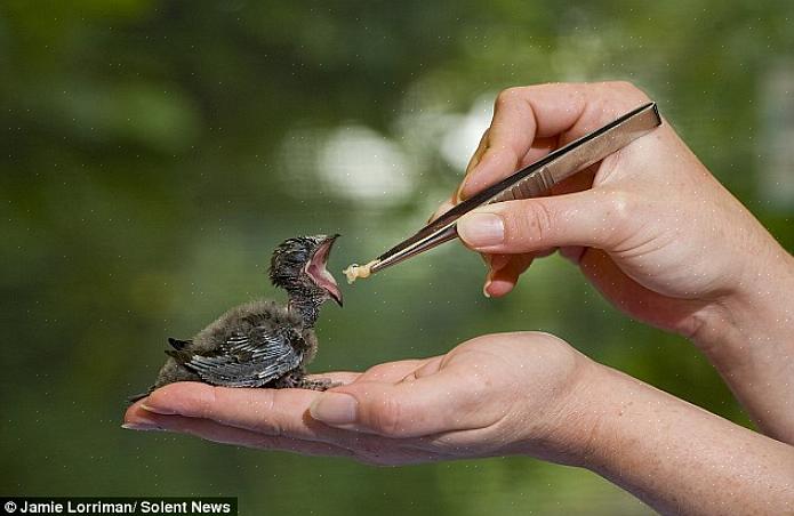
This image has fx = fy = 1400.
Of the two objects, the metal tweezers @ (530,180) and the baby bird @ (263,329), the larger is the metal tweezers.
The baby bird @ (263,329) is at a depth of 21 inches.
